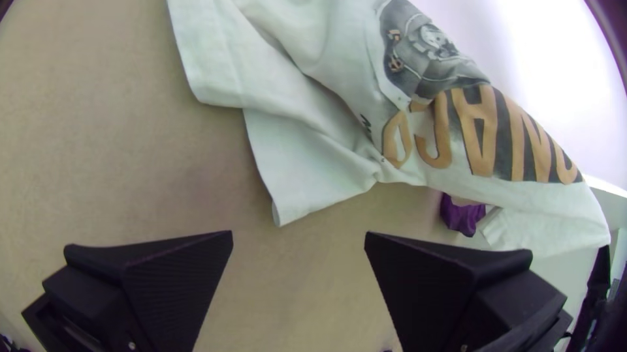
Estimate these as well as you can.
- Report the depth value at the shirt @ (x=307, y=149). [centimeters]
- About 18.0 cm
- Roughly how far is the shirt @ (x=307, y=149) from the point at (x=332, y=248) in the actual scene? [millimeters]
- About 115 mm
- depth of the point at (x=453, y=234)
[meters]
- About 0.504 m
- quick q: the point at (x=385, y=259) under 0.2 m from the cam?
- Yes
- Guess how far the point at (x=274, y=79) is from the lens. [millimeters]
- About 146 mm
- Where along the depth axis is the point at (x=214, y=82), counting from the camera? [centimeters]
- About 12.6 cm
